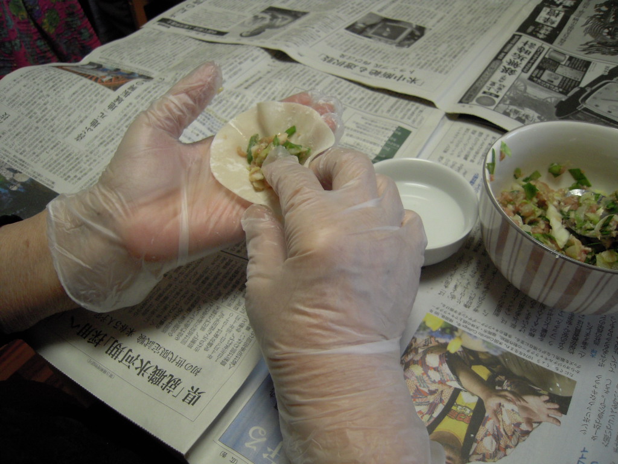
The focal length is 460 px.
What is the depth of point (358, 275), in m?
0.234
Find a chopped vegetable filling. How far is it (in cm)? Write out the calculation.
Location: (266, 148)
Opposite edges: (247, 167), (295, 132)
Apparent size = √((295 - 247)² + (167 - 132)²) = 59 px
Physical size ≈ 4.1 cm
Distance from the camera = focal length · physical size / apparent size = 460 · 4.1 / 59 = 32.0 cm
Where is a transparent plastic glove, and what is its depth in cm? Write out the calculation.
Location: (149, 203)
Opposite edges: (70, 295), (300, 95)
Apparent size = √((300 - 70)² + (295 - 95)²) = 305 px
Physical size ≈ 20.0 cm
Distance from the camera = focal length · physical size / apparent size = 460 · 20.0 / 305 = 30.2 cm
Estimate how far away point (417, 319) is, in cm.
29.4
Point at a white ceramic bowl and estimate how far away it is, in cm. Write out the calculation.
Location: (434, 202)
Opposite edges: (404, 157), (461, 243)
Apparent size = √((461 - 404)² + (243 - 157)²) = 103 px
Physical size ≈ 7.5 cm
Distance from the camera = focal length · physical size / apparent size = 460 · 7.5 / 103 = 33.5 cm
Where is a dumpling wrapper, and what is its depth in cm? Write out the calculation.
Location: (264, 127)
Opposite edges: (213, 174), (317, 112)
Apparent size = √((317 - 213)² + (174 - 112)²) = 121 px
Physical size ≈ 8.7 cm
Distance from the camera = focal length · physical size / apparent size = 460 · 8.7 / 121 = 33.1 cm
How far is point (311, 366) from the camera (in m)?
0.231
